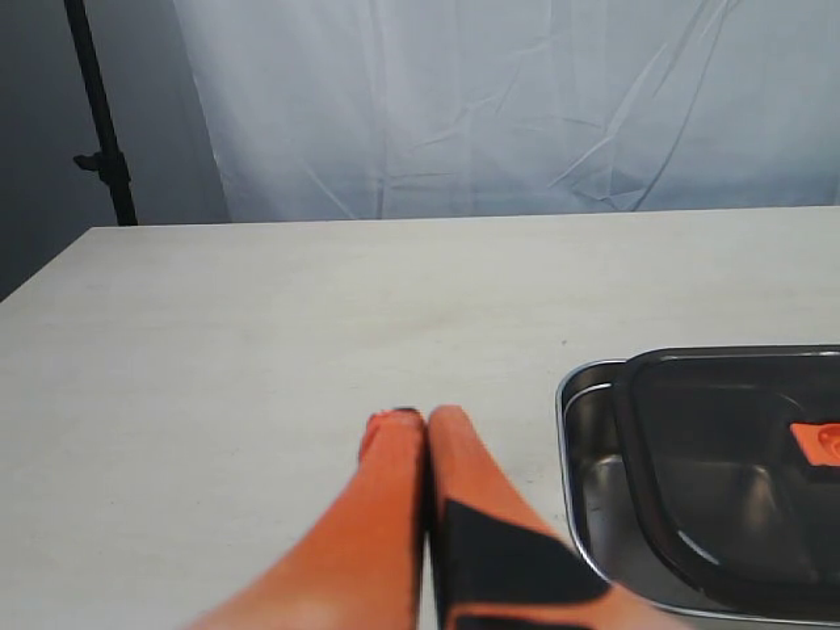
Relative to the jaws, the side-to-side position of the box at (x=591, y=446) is 9.5 cm to the right.
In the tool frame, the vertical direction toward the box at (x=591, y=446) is down.
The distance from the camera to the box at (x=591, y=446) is 36.3 cm.
